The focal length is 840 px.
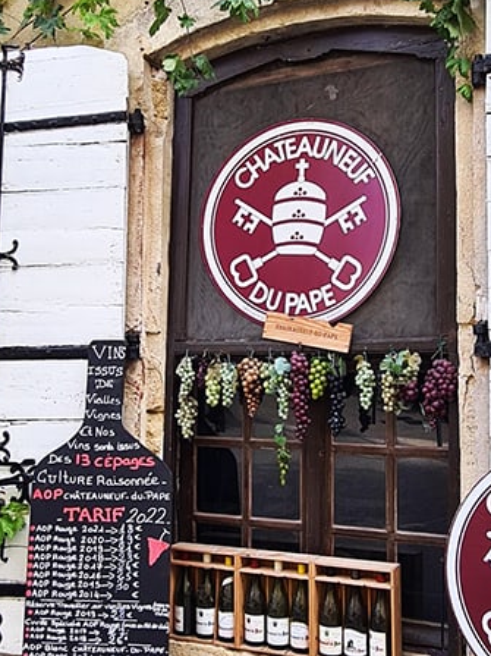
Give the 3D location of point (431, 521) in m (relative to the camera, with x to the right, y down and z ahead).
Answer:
(0.61, 0.63, 2.77)

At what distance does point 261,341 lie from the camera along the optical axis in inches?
116

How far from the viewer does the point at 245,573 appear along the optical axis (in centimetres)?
289

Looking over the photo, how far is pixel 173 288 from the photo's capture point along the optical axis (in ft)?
10.2

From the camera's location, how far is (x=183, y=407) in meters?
2.96

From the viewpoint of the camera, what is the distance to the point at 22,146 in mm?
3113

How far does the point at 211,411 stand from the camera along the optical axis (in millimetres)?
3125

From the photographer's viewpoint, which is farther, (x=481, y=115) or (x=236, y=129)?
(x=236, y=129)

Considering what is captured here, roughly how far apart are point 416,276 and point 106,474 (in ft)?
4.06

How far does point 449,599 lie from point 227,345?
1.10 meters

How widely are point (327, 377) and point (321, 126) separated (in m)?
0.86

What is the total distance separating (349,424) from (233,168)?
0.99 metres

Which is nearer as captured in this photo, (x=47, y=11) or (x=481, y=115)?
(x=481, y=115)

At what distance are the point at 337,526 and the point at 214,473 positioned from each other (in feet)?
1.65

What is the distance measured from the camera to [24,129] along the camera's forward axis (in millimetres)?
3118

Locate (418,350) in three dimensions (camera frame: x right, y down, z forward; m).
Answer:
(0.56, 0.07, 2.74)

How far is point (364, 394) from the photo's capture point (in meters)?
2.72

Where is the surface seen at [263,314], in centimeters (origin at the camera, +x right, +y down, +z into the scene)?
(6, -5, 290)

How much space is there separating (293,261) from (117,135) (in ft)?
2.56

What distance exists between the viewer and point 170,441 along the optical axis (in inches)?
121
